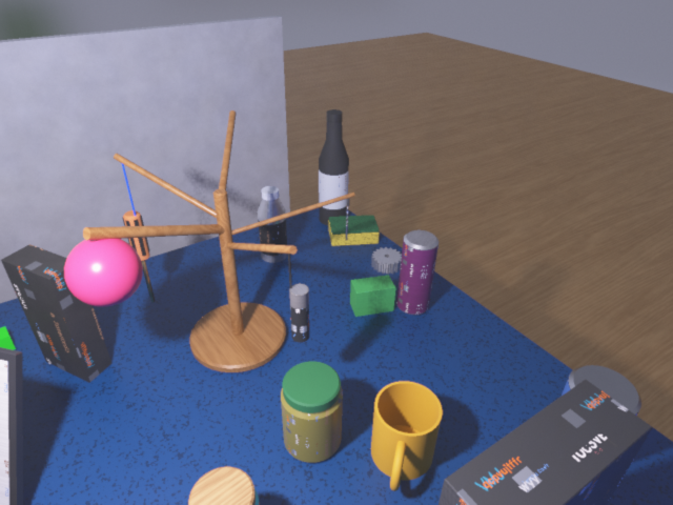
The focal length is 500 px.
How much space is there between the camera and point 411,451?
0.54 m

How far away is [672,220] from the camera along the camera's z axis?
2.46 metres

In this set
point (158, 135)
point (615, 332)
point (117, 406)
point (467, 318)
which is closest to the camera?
point (117, 406)

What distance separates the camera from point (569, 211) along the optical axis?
2.52 metres

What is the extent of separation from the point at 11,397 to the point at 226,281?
0.28 metres

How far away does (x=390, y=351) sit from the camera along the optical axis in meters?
0.74

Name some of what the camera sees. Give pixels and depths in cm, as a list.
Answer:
- bottle (273, 229): 88.3 cm
- jar (311, 411): 53.3 cm
- block (372, 296): 78.4 cm
- mug (407, 417): 61.6 cm

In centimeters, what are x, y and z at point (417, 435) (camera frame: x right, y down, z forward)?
(8.6, 19.3, 52.5)

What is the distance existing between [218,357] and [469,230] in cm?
184.6

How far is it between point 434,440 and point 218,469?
0.774 feet

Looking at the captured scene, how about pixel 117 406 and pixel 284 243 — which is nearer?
pixel 117 406

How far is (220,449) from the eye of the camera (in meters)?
0.60

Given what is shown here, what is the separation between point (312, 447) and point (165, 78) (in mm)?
811

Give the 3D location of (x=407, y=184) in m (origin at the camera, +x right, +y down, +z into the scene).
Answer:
(0.393, -0.376, 2.748)

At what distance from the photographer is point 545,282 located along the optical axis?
6.643 ft

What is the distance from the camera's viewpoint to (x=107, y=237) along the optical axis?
19.55 inches

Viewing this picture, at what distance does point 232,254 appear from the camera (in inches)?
26.15
